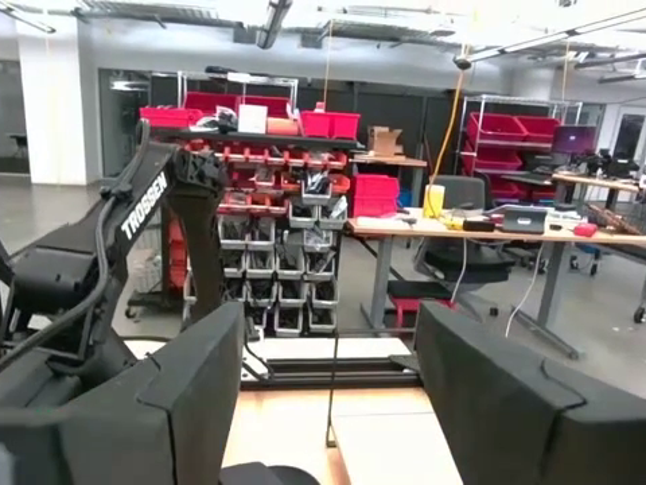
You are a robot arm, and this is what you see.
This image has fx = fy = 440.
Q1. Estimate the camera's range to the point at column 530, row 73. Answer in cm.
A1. About 553.3 cm.

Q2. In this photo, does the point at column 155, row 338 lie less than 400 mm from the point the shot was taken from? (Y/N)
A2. N.

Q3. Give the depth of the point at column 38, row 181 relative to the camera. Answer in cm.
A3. 556.9 cm or so.

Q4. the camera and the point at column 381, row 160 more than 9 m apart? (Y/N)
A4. N.

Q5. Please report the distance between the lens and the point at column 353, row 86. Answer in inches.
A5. The camera is 207.1 in from the point at column 353, row 86.

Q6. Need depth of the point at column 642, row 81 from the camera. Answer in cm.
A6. Roughly 544.4 cm from the viewpoint.

